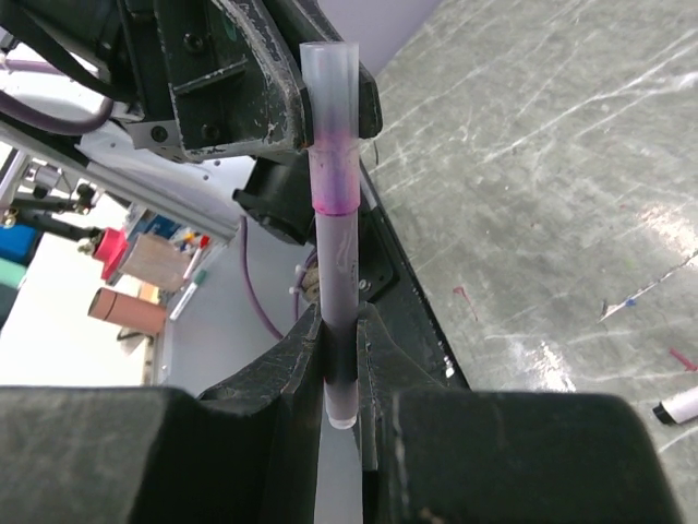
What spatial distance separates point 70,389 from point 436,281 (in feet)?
1.257

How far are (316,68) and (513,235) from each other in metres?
0.307

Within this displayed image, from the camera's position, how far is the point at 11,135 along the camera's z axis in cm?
41.8

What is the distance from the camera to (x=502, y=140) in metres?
0.416

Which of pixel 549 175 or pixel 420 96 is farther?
pixel 420 96

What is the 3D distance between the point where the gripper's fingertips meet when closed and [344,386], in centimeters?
2.8

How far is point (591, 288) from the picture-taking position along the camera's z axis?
0.983ft

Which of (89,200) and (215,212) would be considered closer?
(215,212)

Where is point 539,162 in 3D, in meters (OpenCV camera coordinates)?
(0.160, -0.086, 0.375)

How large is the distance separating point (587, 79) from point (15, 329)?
8.913 ft

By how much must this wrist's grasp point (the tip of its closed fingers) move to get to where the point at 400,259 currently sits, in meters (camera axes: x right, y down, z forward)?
(0.051, -0.019, 0.299)

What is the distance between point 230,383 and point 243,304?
1.982 feet

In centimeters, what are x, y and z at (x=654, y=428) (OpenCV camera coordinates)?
(17.2, 9.7, 24.4)

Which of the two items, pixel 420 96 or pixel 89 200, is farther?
pixel 89 200

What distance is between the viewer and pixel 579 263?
31.3cm

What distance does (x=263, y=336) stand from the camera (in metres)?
0.583

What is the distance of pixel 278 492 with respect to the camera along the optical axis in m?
0.068

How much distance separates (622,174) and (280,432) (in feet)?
1.116

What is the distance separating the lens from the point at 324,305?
0.398ft

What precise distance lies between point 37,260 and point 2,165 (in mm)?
2122

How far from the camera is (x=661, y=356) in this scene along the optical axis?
25.5cm

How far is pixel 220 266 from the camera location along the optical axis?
78.0 centimetres

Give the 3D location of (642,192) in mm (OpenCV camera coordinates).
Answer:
(203, -48, 300)

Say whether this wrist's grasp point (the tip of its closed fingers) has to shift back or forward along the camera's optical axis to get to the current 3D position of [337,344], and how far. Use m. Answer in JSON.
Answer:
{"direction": "back", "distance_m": 0.025}

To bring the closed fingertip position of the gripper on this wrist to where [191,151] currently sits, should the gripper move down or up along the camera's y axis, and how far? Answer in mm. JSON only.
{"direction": "up", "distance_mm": 56}

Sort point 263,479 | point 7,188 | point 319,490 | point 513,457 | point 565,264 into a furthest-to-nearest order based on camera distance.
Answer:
1. point 7,188
2. point 319,490
3. point 565,264
4. point 263,479
5. point 513,457

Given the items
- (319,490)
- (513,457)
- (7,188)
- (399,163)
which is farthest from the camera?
(7,188)
